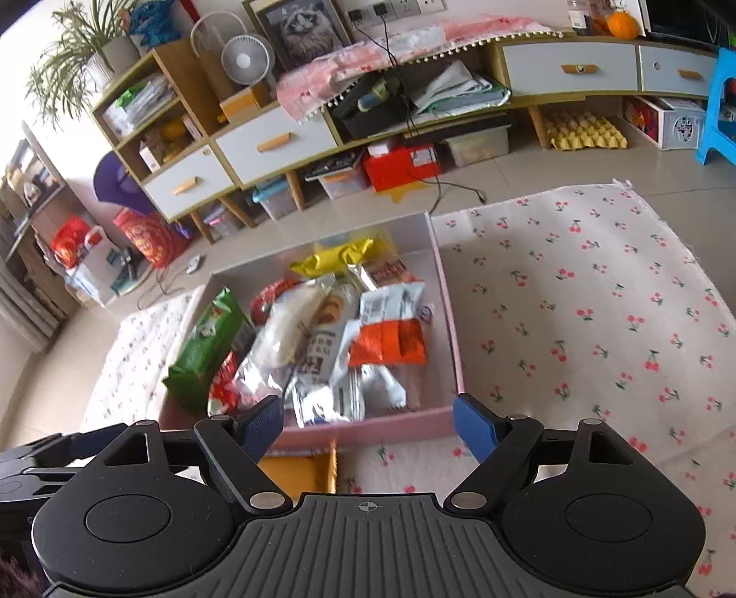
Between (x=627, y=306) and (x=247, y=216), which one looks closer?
(x=627, y=306)

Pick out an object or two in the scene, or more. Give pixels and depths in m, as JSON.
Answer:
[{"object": "yellow pack", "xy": [335, 260], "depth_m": 0.296}, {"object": "gold packet", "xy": [298, 474], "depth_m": 0.223}, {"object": "green bag", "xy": [211, 341], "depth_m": 0.281}, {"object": "orange-and-white pack", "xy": [389, 338], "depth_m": 0.217}, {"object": "pink box", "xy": [444, 285], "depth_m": 0.240}]

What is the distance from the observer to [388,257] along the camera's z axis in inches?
11.74

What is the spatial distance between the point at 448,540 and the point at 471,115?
1.044 meters

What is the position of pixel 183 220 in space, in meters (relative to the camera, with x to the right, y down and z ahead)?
(-0.779, -0.406, 1.250)

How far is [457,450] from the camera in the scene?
20.8cm

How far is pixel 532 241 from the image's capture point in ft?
0.969

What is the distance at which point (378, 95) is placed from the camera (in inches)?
31.45

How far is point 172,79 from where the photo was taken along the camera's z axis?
741 millimetres

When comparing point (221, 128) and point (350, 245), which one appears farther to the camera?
point (221, 128)

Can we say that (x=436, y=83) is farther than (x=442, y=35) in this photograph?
Yes

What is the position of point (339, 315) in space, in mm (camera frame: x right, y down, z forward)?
(-24, -1, 281)

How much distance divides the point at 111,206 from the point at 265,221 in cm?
95.6

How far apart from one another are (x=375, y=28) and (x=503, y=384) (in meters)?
1.137

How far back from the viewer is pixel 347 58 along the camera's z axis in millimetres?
779

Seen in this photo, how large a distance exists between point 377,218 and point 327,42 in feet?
2.181

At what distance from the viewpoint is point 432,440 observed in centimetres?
21.8

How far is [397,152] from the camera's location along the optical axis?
3.156 feet
